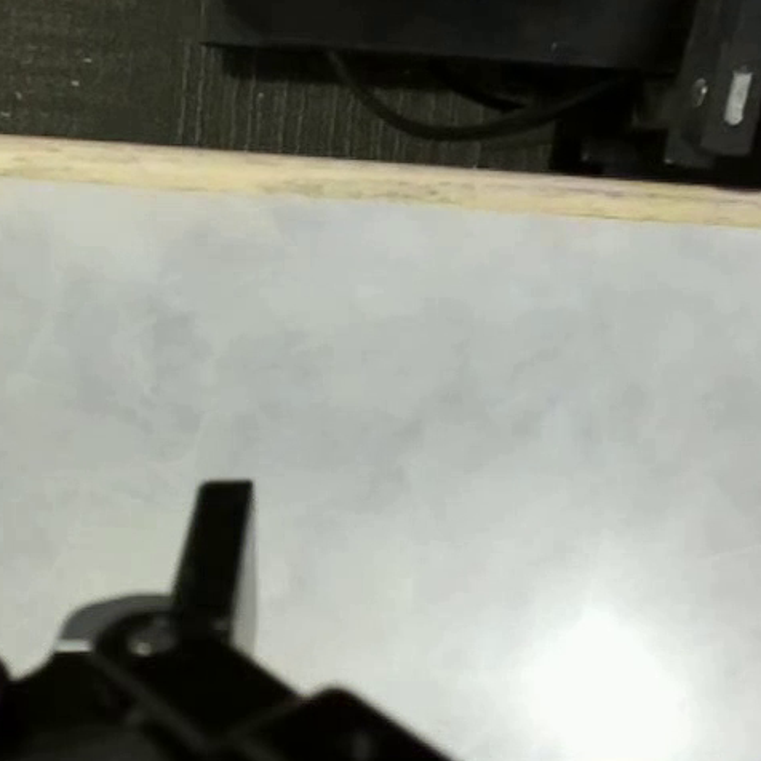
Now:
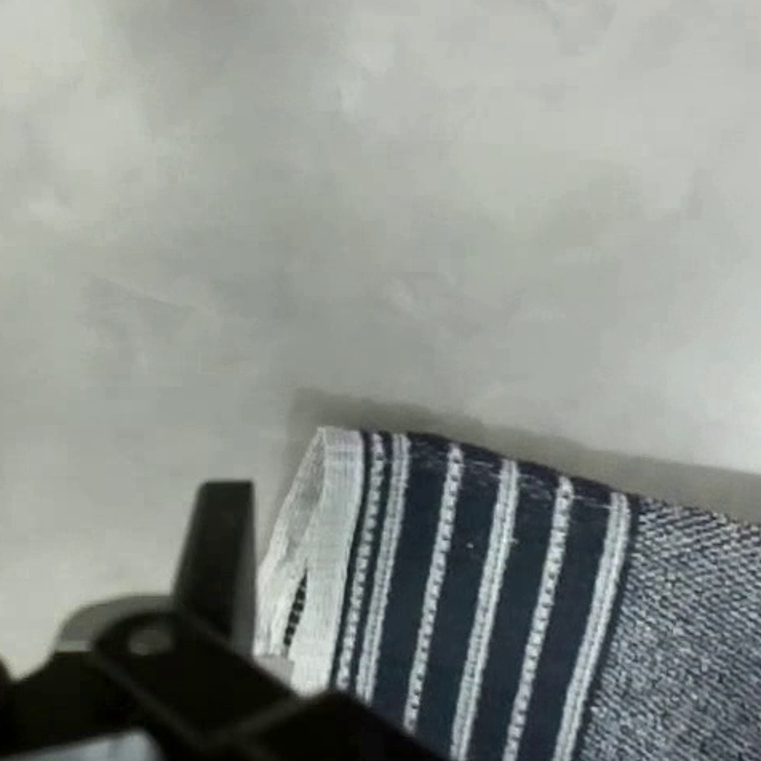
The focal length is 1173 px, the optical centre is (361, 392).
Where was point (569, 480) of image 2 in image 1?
out of view
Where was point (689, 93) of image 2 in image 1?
[284, 485]
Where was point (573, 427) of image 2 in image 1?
out of view
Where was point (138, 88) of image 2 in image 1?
out of view
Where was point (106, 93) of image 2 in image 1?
out of view
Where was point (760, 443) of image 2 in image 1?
out of view
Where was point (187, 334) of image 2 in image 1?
out of view
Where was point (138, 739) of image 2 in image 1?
on the gripper
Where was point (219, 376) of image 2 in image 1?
out of view
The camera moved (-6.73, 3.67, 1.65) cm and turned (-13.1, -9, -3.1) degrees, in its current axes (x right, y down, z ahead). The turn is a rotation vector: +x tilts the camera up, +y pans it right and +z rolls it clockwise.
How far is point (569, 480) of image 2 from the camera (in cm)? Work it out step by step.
Same point in image 1: out of view, so can't triangulate
Depth by eye ≈ 40.9 cm
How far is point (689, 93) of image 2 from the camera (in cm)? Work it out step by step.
Same point in image 1: (284, 485)
Lens distortion: small
Without the rotation = (284, 485) rotated by (13.1, 9, 3.1) degrees = (472, 215)
Disparity in x = 472 - 689 = -217 px
Pixels from centre = 472 - 361 = 111 px
Depth = (focal length × move right - pixels from centre × move ahead) / disparity = (1173 × (-6.73) - 111 × 1.65) / (-217) = (-7894.29 - 183.15) / (-217) = -8077.44 / (-217) = 37.2 cm
